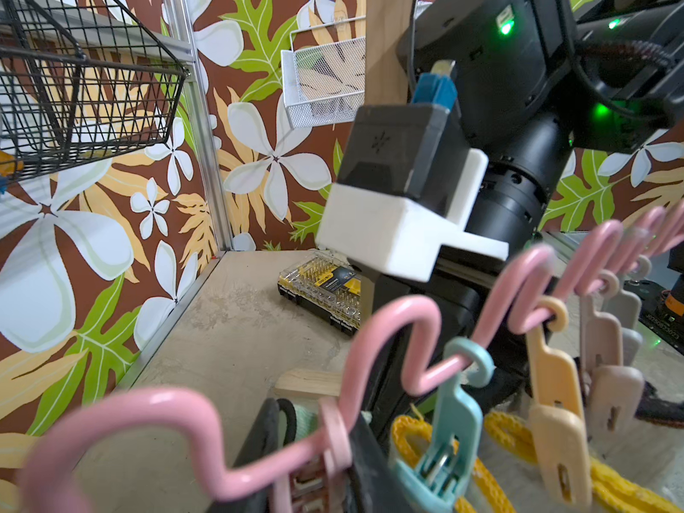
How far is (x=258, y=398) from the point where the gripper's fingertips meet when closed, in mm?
281

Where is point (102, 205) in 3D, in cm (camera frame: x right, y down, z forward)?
(-31.8, -6.3, 34.6)

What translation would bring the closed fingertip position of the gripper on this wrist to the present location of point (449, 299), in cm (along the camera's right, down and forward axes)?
(5.8, -3.1, 4.1)

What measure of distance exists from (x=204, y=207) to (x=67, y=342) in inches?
15.45

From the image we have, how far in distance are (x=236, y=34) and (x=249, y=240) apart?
41.8cm

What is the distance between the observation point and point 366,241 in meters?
0.09

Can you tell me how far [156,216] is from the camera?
0.46m

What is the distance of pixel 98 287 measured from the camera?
1.118 feet

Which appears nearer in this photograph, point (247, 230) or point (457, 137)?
point (457, 137)

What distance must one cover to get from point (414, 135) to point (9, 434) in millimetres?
416

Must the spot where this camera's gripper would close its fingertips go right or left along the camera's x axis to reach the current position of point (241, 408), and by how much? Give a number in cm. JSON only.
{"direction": "left", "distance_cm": 10.8}

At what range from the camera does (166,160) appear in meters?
0.49

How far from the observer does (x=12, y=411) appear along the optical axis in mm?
243

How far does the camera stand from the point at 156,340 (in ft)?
1.41

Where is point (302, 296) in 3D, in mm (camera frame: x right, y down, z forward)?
(-66, 61, 464)

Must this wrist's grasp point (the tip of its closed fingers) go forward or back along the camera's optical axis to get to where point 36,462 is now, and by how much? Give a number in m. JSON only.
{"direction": "back", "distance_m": 0.063}

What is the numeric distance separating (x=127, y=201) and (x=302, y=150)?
0.36 m

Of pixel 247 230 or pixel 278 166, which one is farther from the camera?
pixel 247 230

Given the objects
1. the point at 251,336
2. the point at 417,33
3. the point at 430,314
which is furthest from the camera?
the point at 251,336

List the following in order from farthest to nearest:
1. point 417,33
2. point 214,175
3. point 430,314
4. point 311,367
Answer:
point 214,175, point 311,367, point 417,33, point 430,314

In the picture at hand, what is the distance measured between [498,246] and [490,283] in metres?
0.02

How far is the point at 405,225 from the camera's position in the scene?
0.266 ft

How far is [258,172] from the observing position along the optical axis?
2.142 feet

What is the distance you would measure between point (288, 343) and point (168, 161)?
38.0 centimetres

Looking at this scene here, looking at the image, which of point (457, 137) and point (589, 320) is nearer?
point (457, 137)

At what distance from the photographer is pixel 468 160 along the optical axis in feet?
0.33

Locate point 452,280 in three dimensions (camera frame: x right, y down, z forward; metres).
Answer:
(0.050, 0.010, 0.140)
